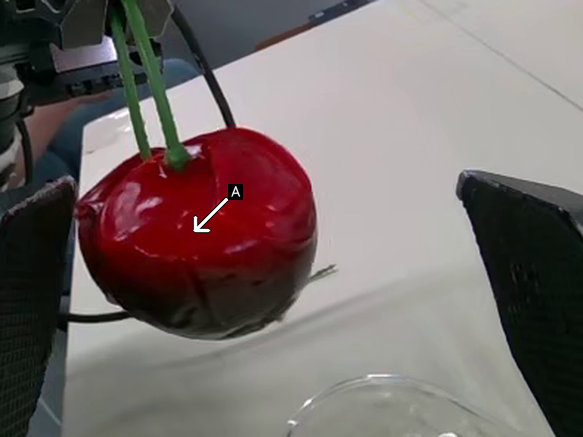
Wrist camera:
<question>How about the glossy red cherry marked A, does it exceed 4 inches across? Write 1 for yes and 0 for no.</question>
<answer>0</answer>
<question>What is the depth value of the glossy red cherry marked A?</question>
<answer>3.2 inches</answer>
